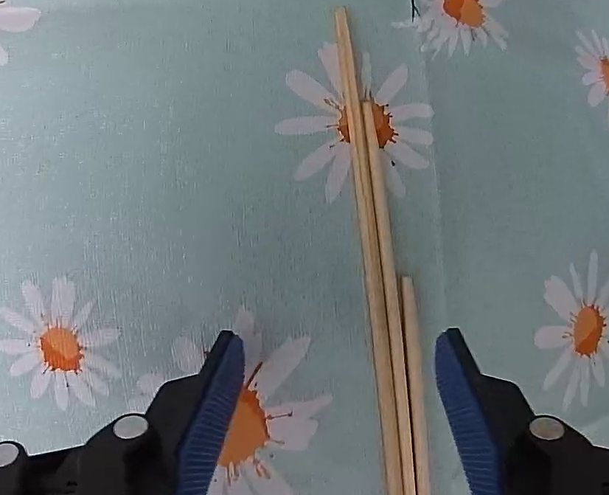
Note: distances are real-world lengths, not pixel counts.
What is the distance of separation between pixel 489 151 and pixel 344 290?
3.05 inches

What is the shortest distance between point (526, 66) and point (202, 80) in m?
0.14

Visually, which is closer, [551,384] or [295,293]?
[295,293]

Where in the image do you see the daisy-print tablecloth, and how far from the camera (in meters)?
(61, 117), 0.117 meters

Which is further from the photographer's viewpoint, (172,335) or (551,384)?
(551,384)

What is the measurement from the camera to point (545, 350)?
0.533 feet

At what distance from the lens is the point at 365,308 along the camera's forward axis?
14.1cm

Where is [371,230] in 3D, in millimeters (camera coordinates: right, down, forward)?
(21, -5, 143)

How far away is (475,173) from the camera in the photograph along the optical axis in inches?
6.15

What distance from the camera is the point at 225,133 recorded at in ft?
0.43

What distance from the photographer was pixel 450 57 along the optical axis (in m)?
0.16

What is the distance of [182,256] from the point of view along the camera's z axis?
127 mm

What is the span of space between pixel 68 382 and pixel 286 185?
0.289 feet

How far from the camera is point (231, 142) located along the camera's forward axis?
5.20 inches

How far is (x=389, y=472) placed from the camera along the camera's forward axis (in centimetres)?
13.9

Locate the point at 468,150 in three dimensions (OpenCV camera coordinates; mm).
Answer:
(60, -35, 156)

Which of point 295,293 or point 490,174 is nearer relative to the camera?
point 295,293
